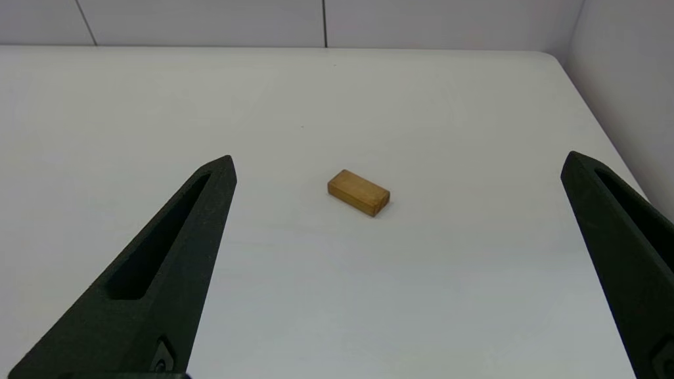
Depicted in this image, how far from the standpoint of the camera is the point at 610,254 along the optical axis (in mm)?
93

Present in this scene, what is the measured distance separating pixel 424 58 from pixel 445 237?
0.364 m

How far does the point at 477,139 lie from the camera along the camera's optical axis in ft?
1.560

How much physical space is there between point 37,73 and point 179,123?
0.975ft

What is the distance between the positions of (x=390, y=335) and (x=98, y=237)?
27.3 centimetres

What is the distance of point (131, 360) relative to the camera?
0.221 feet

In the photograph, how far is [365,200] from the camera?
0.390 metres

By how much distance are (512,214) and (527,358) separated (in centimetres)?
14.2

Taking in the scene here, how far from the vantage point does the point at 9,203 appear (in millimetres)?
430

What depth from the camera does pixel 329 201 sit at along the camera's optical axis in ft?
1.344

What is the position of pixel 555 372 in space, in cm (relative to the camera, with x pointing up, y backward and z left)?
(-12.2, -27.5, -14.5)

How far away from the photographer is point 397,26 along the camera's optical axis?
61.5 cm

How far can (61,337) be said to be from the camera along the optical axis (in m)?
0.069

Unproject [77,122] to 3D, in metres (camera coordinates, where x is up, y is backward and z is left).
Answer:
(0.083, -0.539, 0.321)

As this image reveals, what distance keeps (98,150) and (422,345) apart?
41.4 centimetres

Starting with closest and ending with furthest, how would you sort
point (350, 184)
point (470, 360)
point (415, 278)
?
point (470, 360) < point (415, 278) < point (350, 184)

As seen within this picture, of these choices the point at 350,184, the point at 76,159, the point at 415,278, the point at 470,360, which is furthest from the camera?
the point at 76,159

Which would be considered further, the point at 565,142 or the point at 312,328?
the point at 565,142

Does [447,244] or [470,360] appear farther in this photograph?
[447,244]

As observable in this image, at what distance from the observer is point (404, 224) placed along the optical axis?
383 mm

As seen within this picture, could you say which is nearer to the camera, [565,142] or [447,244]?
[447,244]

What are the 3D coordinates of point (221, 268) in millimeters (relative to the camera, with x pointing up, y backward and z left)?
(-65, -356, 95)

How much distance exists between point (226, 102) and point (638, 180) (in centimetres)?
49.8
